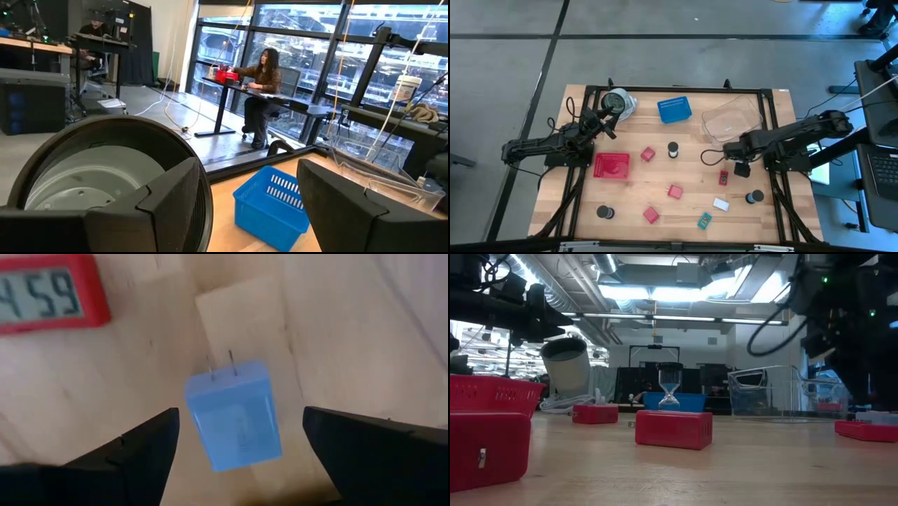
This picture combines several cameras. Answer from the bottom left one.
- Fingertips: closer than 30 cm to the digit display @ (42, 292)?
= yes
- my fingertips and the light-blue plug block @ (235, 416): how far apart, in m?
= 0.005
